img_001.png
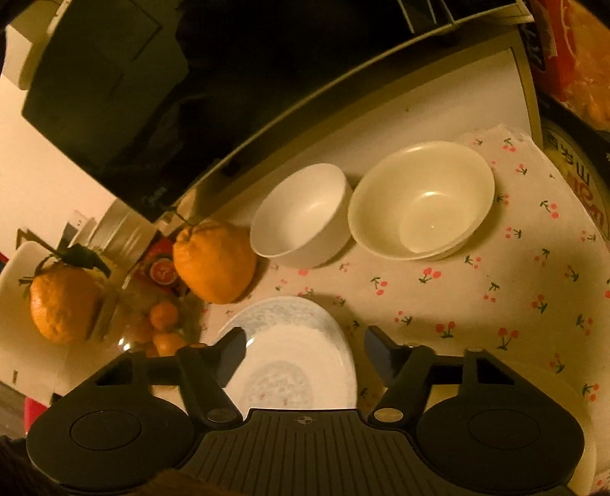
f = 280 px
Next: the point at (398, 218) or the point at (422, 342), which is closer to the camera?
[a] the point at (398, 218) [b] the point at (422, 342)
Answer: [b]
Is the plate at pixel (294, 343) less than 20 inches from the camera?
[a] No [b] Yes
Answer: [b]
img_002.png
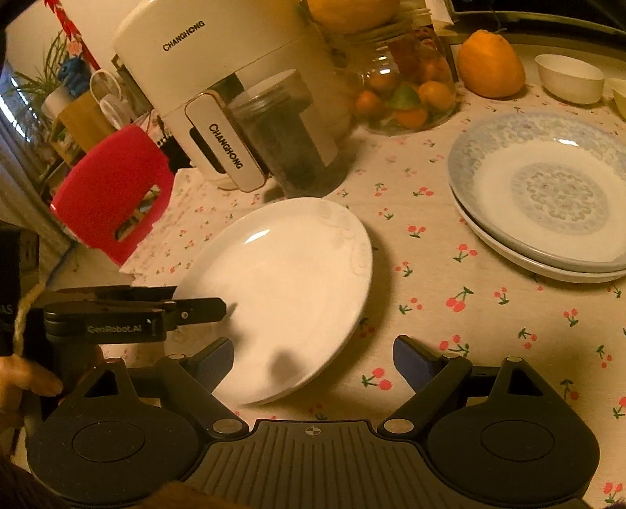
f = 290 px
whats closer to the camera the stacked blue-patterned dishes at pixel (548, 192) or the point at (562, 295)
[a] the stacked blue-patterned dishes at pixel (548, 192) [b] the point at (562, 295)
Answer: [b]
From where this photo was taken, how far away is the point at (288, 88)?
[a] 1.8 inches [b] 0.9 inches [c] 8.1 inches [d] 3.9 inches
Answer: [c]
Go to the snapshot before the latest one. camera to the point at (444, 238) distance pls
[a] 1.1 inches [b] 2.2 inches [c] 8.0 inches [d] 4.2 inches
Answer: [c]
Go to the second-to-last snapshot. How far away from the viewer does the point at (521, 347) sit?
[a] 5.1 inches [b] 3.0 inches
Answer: [a]
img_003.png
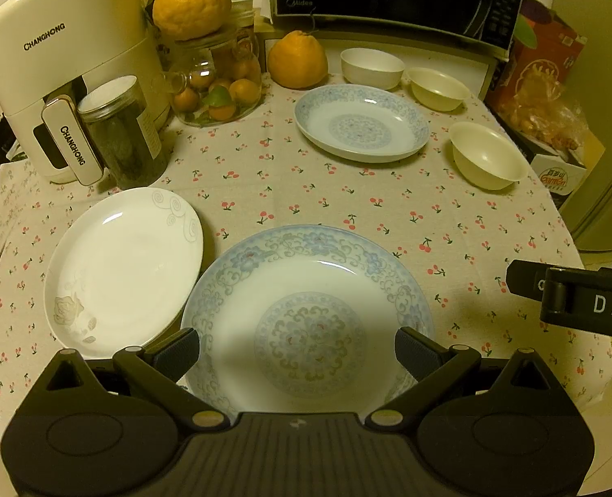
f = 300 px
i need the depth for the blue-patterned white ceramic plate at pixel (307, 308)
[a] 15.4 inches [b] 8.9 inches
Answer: [b]
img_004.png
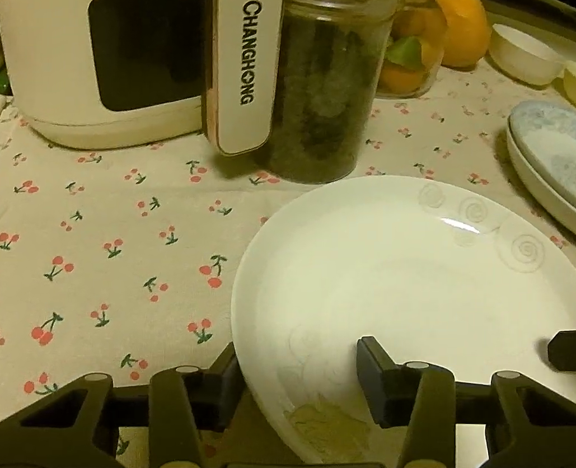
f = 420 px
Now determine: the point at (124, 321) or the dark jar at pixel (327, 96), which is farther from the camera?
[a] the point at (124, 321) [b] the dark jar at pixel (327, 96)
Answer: [b]
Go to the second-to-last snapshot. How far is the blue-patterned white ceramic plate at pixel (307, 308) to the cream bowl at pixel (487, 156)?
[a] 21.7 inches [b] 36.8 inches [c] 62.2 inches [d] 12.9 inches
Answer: [d]
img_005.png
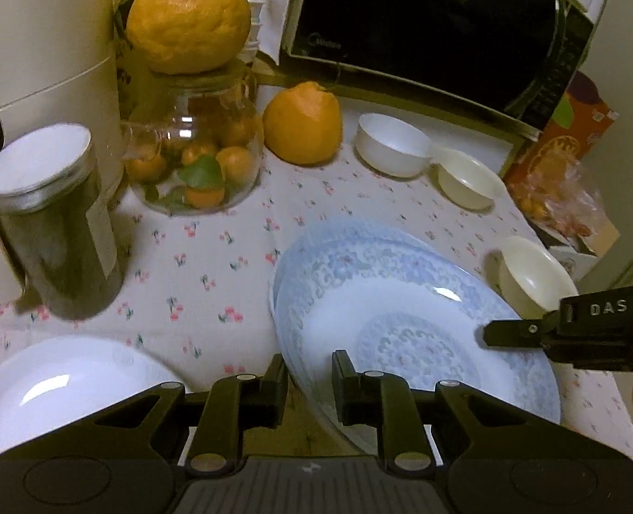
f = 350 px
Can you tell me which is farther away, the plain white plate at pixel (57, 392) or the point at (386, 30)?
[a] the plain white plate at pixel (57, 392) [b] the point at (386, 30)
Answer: [b]
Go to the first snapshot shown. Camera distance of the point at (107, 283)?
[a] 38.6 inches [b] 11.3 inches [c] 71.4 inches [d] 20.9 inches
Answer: [b]
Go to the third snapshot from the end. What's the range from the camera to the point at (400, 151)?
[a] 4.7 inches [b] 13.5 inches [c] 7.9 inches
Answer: [b]
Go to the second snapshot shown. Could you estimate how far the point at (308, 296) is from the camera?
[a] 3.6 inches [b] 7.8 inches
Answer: [b]
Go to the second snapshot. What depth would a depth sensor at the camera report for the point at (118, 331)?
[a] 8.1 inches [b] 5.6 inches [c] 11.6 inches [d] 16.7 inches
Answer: [b]
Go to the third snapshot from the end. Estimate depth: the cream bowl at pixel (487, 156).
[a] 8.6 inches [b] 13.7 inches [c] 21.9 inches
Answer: [b]
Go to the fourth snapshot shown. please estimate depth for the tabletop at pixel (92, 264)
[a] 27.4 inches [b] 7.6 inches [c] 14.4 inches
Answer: [b]
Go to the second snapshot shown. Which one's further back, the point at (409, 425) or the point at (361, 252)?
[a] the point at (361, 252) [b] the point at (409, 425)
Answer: [a]
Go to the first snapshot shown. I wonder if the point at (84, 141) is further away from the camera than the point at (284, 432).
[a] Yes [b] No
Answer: [a]
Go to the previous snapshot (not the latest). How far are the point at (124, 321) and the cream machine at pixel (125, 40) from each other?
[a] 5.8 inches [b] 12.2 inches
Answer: [a]
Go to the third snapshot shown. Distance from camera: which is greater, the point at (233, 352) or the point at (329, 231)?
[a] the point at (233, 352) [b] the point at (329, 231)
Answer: [b]
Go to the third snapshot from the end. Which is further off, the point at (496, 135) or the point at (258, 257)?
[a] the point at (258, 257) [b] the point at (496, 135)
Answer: [b]
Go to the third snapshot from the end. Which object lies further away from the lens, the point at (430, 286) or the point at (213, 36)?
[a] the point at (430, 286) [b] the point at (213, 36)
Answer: [b]
